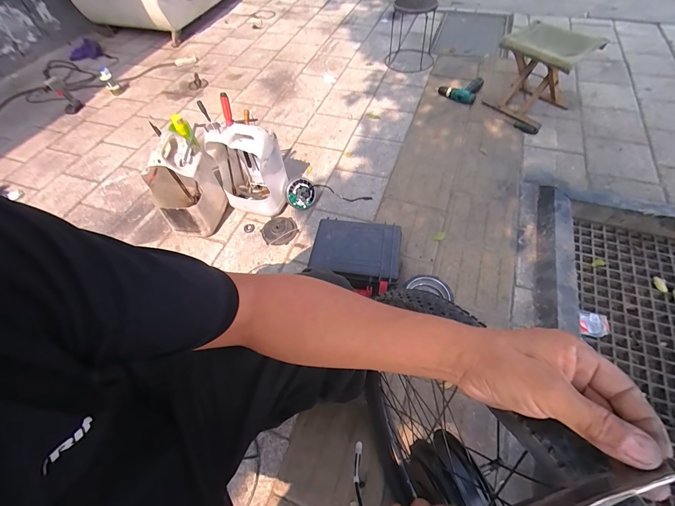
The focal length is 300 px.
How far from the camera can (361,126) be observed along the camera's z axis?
56.97 inches

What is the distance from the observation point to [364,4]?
7.213 ft

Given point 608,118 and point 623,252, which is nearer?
point 623,252

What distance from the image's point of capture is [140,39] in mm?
2017

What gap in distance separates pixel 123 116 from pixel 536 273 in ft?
6.726

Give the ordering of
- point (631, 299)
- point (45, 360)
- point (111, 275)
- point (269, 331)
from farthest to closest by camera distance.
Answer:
point (631, 299), point (269, 331), point (111, 275), point (45, 360)

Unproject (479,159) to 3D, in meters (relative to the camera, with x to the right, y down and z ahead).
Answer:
(0.592, -0.390, 1.265)

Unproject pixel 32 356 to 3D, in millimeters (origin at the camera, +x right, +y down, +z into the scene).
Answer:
(-176, 60, 175)

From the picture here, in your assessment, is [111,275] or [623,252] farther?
[623,252]

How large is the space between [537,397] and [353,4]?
2.680 m

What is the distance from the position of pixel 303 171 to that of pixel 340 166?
16.7 centimetres

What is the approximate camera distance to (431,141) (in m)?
1.331

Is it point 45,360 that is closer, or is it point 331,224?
point 45,360

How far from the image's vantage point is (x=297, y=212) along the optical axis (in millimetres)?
1198

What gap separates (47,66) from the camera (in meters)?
1.793

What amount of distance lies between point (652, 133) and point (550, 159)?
0.440 metres

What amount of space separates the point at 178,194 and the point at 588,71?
79.11 inches

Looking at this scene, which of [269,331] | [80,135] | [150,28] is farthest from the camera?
[150,28]

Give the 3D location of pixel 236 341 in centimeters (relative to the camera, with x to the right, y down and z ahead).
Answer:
(-11.2, 9.9, 33.7)

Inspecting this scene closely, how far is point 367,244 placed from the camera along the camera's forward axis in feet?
3.055

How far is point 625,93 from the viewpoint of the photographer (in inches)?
55.08

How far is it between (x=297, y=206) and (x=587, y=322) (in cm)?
100.4

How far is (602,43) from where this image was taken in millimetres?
1169
